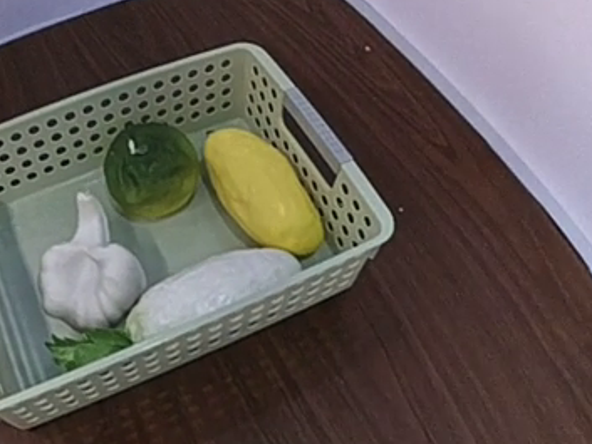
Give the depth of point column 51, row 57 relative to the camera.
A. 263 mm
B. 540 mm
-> B.
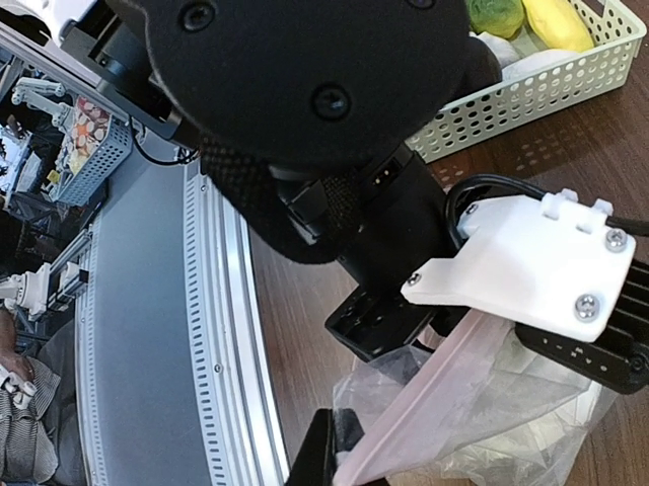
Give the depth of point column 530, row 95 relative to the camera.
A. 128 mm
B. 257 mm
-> B.
